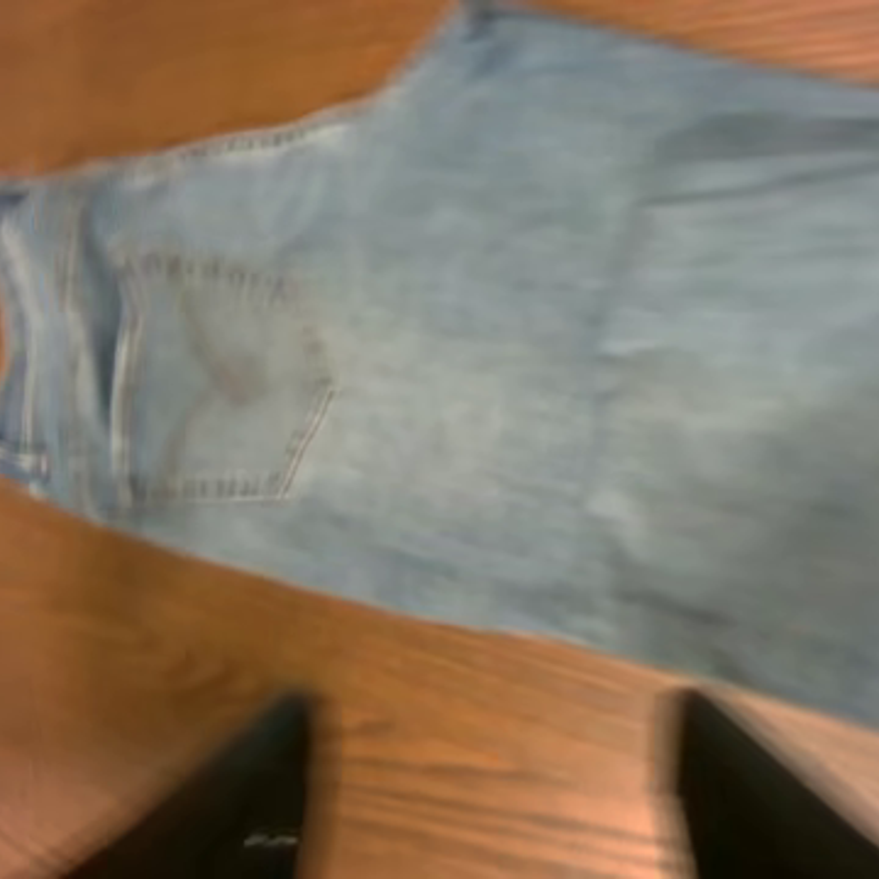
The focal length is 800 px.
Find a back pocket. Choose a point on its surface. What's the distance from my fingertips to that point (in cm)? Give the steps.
Where the fingertips would meet: pixel (489, 726), depth ≈ 9.5 cm
Back pocket: pixel (223, 387), depth ≈ 42.8 cm
Ahead = object depth − fingertip depth = 42.8 − 9.5 = 33.3 cm
Right of the fingertips ≈ -14.5 cm
Down from the fingertips ≈ -6.1 cm
Distance = √(ahead² + right² + down²) = √(33.3² + (-14.5)² + (-6.1)²) = 36.8 cm
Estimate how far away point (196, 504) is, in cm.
44.7
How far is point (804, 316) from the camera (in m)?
0.28
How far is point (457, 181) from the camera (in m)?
0.34
